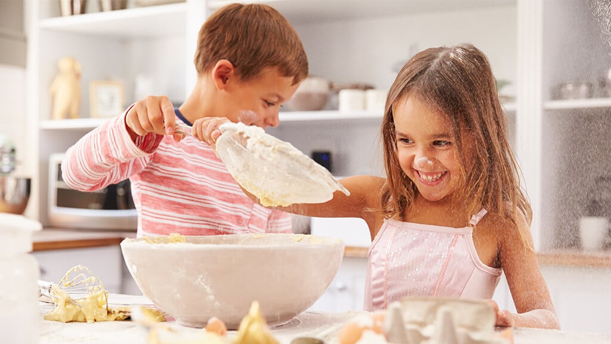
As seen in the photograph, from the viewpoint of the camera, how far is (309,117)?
1.14 meters

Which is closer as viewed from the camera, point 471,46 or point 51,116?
point 471,46

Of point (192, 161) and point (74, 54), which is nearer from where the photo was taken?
point (192, 161)

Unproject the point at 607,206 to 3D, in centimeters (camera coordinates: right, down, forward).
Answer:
(41, 5, 87)

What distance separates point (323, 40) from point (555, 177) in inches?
17.8

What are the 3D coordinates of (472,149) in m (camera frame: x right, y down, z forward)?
(0.21, -0.03, 0.80)

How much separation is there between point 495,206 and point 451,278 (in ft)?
0.37

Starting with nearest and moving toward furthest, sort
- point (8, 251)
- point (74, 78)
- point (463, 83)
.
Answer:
point (8, 251), point (463, 83), point (74, 78)

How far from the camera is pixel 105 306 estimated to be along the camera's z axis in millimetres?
617

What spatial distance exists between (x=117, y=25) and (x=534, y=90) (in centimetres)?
146

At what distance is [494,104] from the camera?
822mm

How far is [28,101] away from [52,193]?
0.31m

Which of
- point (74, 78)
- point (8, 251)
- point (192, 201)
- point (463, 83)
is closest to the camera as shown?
point (8, 251)

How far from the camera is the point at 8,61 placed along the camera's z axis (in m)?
2.04

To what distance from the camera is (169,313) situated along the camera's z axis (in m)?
0.56

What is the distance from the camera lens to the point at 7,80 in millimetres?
2072

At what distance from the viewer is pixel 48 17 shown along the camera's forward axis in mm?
2127

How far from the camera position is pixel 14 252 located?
46 cm

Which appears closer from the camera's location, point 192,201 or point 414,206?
point 414,206

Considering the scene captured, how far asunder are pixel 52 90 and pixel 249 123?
1314 mm

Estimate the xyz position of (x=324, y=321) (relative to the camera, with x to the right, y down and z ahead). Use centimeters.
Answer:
(2, 14, 60)

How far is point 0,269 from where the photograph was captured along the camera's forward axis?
46 cm

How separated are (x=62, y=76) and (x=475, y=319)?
193cm
